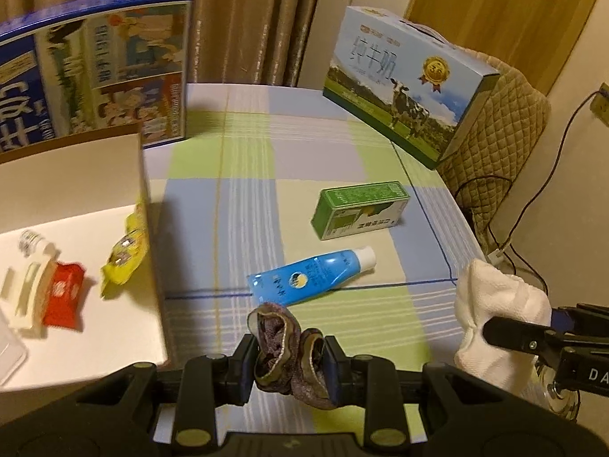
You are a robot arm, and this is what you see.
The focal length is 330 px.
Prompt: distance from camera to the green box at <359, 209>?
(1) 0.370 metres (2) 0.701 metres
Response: (1) 0.370 metres

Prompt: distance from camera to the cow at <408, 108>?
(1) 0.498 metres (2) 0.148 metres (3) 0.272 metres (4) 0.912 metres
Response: (1) 0.498 metres

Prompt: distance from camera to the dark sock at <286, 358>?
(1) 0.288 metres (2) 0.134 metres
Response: (2) 0.134 metres

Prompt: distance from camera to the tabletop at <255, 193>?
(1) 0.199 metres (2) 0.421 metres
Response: (2) 0.421 metres

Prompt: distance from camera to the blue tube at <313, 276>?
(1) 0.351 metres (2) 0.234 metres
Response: (1) 0.351 metres

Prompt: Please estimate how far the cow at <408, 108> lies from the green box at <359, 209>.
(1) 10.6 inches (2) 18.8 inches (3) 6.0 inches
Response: (1) 10.6 inches

